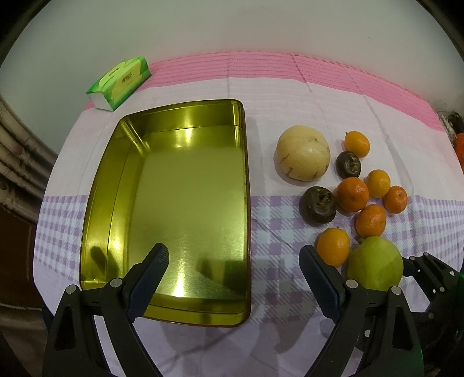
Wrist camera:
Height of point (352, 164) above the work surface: 0.019 m
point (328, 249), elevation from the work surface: 0.026 m
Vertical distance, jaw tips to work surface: 0.051 m
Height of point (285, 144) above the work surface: 0.036 m
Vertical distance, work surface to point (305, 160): 0.038 m
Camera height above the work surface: 0.185 m
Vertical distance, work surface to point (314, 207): 0.023 m
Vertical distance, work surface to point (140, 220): 0.000 m
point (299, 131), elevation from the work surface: 0.045 m
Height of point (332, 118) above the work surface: 0.000 m
